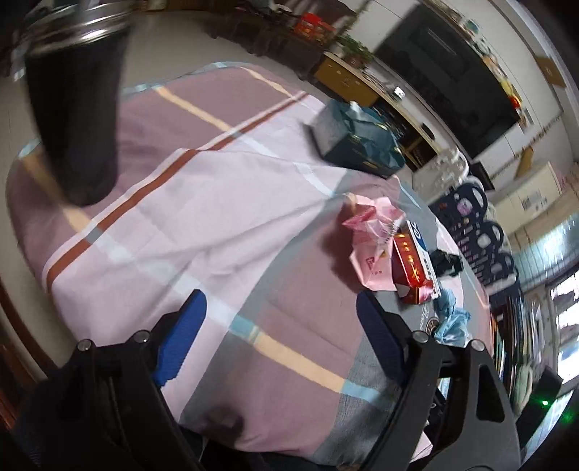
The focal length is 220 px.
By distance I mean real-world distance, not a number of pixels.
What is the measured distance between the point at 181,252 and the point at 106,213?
0.251ft

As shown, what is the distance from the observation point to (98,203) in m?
0.144

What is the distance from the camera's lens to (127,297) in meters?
0.117

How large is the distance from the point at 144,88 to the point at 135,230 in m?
0.228

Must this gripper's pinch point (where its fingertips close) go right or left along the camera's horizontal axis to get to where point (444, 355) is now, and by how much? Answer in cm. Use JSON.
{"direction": "right", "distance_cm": 6.2}

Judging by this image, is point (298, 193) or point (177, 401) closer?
point (177, 401)

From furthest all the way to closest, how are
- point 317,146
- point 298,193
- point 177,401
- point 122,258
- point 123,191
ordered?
1. point 317,146
2. point 298,193
3. point 123,191
4. point 122,258
5. point 177,401

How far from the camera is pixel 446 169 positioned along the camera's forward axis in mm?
1398

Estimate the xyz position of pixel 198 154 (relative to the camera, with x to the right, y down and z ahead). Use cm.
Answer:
(-8.1, -7.9, 20.2)

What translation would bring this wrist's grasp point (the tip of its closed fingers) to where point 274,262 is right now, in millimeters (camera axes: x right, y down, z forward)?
(-4, -8, 69)

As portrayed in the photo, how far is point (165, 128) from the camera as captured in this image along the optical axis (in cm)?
21.1

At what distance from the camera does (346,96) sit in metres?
1.834

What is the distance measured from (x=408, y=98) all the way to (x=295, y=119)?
2.457 metres

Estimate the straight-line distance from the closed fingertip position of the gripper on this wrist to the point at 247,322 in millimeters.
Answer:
54

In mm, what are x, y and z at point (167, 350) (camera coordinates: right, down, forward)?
(-43, 45, 68)

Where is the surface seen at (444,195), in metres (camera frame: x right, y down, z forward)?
(1.178, -0.267, 1.259)

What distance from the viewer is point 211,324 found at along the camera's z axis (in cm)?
14.7

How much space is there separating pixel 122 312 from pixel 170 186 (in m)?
0.119

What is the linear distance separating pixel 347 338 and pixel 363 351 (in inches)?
1.06

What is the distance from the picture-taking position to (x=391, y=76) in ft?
5.830

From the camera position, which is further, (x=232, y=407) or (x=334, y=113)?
(x=334, y=113)

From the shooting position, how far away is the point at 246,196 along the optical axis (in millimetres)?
218

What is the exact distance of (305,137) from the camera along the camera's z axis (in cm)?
32.7

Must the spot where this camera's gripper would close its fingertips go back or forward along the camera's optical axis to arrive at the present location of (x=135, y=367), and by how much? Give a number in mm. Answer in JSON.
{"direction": "back", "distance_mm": 79}

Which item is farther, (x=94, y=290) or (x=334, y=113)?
(x=334, y=113)

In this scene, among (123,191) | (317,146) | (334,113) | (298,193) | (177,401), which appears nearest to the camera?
(177,401)

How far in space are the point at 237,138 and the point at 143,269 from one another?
19.6cm
